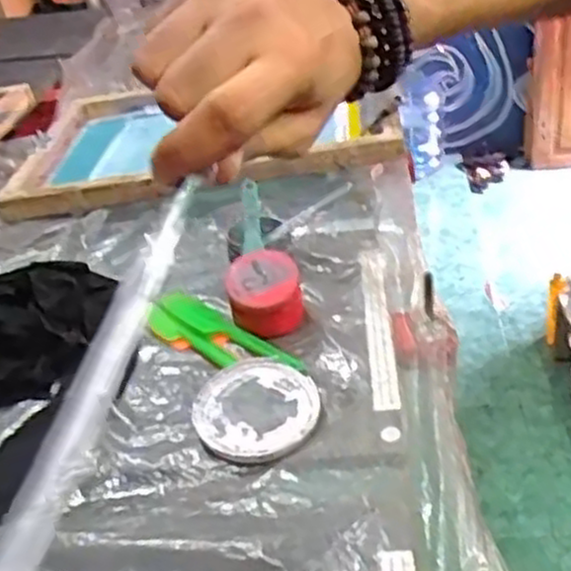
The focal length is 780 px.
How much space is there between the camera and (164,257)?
0.29 m

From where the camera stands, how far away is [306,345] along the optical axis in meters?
0.96

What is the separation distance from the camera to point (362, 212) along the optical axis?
1.23 meters

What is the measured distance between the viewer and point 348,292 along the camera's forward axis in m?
1.03

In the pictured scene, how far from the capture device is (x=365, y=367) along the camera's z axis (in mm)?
914

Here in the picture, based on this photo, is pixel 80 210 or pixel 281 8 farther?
pixel 80 210

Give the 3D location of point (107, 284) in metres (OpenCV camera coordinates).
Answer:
(-0.247, -0.004, 1.120)

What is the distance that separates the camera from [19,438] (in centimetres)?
89.5

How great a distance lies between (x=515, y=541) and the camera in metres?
1.70

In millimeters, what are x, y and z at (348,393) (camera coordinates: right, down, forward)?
(72, 120, 880)

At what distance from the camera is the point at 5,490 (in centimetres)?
79.8

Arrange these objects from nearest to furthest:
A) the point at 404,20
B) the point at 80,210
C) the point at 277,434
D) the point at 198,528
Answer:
1. the point at 404,20
2. the point at 198,528
3. the point at 277,434
4. the point at 80,210

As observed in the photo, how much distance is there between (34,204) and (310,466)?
765 millimetres

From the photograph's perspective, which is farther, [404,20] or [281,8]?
[404,20]

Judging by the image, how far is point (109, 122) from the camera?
1689 mm

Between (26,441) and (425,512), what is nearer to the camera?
(425,512)

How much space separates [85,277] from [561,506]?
125.2 centimetres

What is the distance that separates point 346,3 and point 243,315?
64.9cm

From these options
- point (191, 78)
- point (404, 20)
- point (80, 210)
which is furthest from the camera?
point (80, 210)

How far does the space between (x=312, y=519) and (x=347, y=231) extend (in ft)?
1.79

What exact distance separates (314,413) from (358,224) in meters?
0.43

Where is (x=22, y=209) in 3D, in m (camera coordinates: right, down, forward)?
(-0.436, -0.129, 1.338)

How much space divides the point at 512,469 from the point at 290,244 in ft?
3.44
